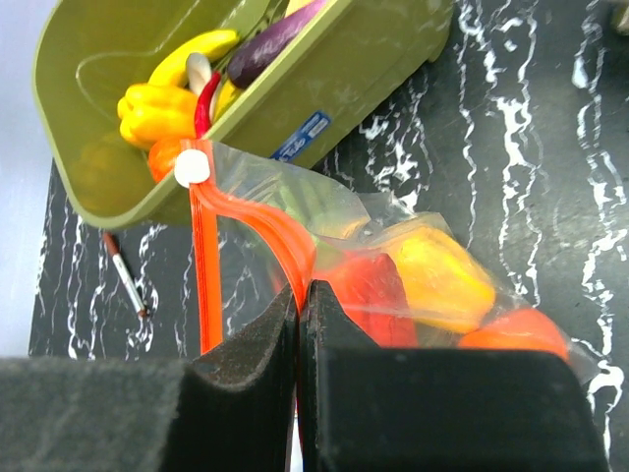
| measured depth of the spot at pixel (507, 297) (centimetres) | 33.0 |
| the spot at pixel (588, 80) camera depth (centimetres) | 33.5 |
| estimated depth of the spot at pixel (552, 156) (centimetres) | 34.0 |
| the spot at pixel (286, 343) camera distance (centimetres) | 10.6 |
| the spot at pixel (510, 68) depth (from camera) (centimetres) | 36.7 |
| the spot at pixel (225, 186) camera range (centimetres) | 20.4 |
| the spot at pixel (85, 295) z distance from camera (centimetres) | 62.1 |
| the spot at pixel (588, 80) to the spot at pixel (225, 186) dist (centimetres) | 31.1 |
